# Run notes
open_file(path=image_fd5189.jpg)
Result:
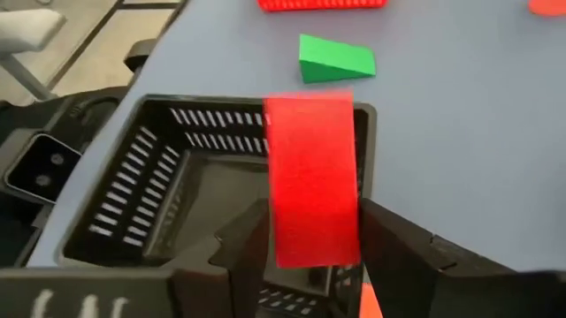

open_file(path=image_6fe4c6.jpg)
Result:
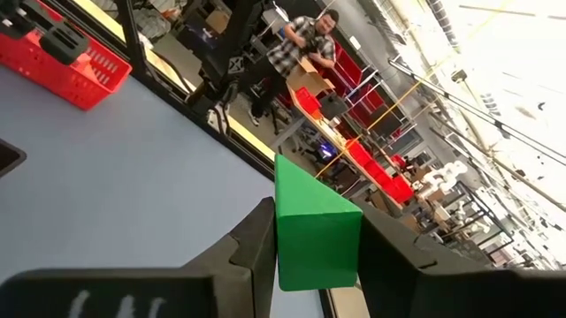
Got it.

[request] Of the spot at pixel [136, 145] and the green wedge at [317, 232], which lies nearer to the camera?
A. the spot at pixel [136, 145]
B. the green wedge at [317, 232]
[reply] B
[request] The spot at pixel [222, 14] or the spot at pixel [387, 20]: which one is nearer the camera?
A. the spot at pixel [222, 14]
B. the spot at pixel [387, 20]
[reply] A
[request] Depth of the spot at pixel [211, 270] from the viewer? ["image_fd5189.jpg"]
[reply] 6 cm
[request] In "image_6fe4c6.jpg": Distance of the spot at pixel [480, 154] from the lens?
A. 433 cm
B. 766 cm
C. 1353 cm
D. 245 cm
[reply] A
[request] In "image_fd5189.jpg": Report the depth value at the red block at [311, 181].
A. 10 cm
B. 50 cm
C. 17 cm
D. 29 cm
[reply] A
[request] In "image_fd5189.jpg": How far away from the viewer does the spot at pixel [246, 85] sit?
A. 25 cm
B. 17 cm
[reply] A
